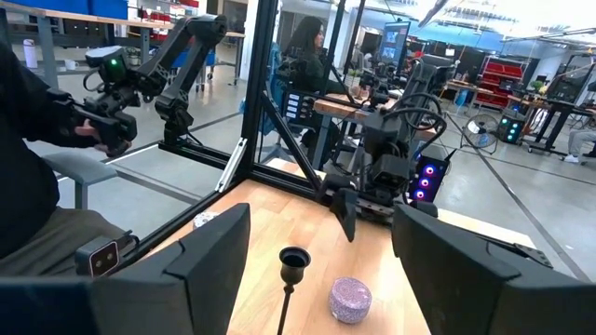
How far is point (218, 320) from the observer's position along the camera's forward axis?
0.076 metres

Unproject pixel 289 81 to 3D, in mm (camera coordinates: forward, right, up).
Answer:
(2030, -51, 567)

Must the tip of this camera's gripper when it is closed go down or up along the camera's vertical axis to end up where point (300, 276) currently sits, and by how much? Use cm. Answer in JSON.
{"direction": "down", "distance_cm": 9.3}

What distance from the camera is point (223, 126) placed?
365.5 cm

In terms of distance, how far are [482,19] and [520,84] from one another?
1.243m

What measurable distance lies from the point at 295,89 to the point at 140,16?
109.95 inches

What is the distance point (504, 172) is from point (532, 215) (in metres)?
1.264

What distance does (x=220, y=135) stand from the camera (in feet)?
10.977

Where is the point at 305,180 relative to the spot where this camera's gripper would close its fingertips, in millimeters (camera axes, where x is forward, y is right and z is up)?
(706, 14, -19)

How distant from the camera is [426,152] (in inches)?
104.50

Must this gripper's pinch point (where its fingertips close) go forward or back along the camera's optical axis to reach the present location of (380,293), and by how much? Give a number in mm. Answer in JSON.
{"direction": "forward", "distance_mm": 404}

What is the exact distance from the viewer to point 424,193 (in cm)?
265.5

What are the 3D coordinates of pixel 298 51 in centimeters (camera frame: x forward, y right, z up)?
(205.3, 1.2, 77.6)

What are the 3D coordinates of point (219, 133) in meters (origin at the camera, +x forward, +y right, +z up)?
(3.400, -0.868, 0.364)

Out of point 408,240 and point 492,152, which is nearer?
point 408,240

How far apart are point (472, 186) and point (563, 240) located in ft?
3.103

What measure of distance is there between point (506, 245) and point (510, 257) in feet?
2.607

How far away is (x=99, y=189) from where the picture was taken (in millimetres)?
2017

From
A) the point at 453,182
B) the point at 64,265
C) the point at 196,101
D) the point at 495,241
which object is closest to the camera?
the point at 64,265

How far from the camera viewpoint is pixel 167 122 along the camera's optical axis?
0.848 m

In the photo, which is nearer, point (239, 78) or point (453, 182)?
point (453, 182)

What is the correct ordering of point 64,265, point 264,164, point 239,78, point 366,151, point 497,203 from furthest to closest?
point 239,78 → point 497,203 → point 264,164 → point 64,265 → point 366,151

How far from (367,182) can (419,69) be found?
0.947 feet

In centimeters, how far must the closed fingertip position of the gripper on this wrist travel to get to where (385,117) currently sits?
44.2

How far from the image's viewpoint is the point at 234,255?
86mm

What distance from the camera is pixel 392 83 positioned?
191.1cm

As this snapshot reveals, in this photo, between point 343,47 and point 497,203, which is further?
point 497,203
